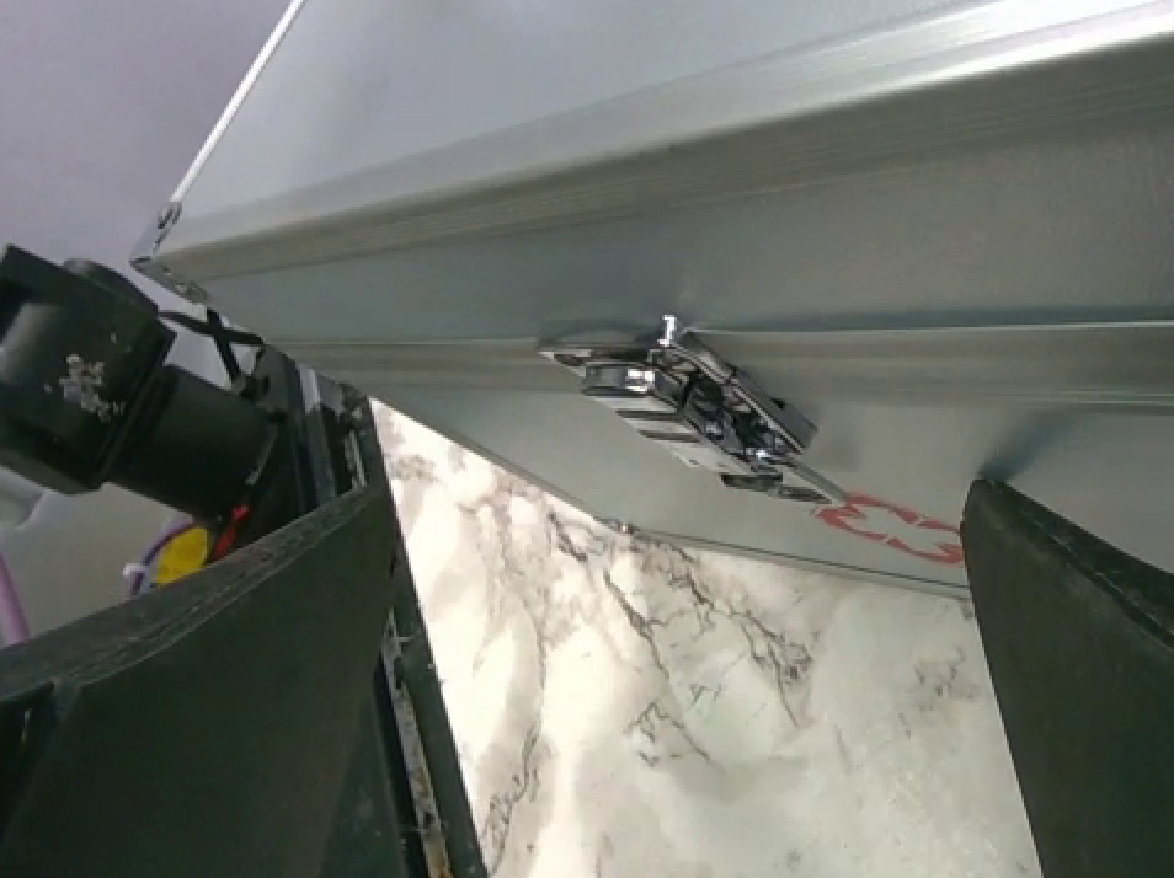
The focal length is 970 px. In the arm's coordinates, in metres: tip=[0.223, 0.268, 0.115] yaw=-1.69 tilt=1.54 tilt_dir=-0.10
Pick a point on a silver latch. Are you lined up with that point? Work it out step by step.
Silver latch: pixel (668, 387)
Where the gripper would land if it went straight down: (962, 700)
Error right in the image ≈ 0.015 m (measured parallel to the ground, though from here the point appears left of the landing spot)
Error up in the image ≈ 0.004 m
Image right, in the arm's axes = (cos(yaw), sin(yaw)) = (cos(-1.69), sin(-1.69)) = (-0.119, -0.993)
Image up, in the arm's axes = (-sin(yaw), cos(yaw)) = (0.993, -0.119)
Move = error right × image right + error up × image up = 0.015 × (-0.119, -0.993) + 0.004 × (0.993, -0.119) = (0.002, -0.015) m
New position = tip + move = (0.223, 0.268) + (0.002, -0.015) = (0.225, 0.253) m
Length of the move = √(0.002² + (-0.015)²) = 0.015 m
Lined up (within 0.02 m)? 0.015 < 0.02, so yes
